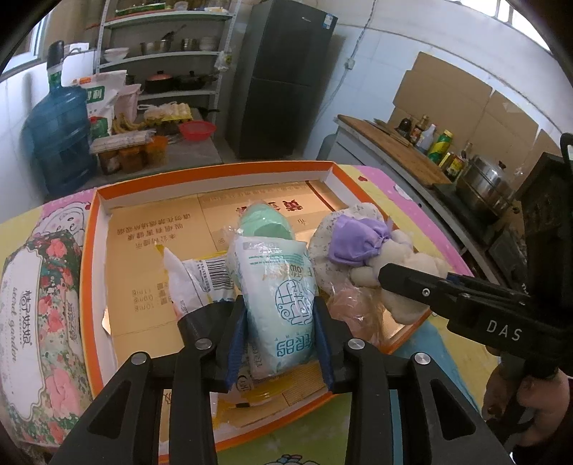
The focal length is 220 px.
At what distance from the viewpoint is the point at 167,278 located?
0.157 m

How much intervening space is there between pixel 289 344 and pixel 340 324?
2.6cm

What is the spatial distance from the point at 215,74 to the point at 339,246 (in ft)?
6.090

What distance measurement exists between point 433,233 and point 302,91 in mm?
1781

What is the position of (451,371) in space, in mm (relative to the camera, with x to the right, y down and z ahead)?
(181, 136, 156)

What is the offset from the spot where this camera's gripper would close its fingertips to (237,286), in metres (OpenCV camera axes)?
(-0.028, -0.009, 0.003)

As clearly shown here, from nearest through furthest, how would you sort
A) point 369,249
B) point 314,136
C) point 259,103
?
point 369,249 < point 259,103 < point 314,136

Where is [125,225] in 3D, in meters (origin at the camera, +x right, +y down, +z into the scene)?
(-0.154, -0.020, 0.177)

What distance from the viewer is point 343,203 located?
0.284 meters

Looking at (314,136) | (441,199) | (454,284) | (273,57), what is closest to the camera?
(454,284)

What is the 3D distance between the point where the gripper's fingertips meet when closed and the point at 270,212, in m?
0.071

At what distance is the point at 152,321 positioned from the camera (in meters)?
0.132

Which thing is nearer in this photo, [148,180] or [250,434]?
[250,434]

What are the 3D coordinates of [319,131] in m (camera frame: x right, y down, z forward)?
(0.344, -1.073, 1.866)

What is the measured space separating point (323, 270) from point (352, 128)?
0.958m

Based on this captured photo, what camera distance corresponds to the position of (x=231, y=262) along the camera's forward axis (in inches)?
4.93

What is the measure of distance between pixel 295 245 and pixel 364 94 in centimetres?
176.9

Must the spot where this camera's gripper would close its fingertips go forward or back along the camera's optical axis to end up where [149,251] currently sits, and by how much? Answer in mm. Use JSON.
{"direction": "forward", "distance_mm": 37}

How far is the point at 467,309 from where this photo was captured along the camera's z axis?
0.075m

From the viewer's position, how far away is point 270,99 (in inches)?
58.64

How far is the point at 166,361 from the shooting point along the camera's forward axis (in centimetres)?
6.7

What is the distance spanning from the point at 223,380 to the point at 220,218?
0.172m

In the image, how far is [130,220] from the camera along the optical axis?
181mm

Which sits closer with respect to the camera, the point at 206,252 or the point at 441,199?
the point at 206,252

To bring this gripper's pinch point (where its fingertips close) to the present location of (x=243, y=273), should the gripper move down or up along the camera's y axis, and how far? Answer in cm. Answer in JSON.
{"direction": "up", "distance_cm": 2.1}

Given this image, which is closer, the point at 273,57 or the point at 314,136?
the point at 273,57

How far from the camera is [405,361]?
0.069 m
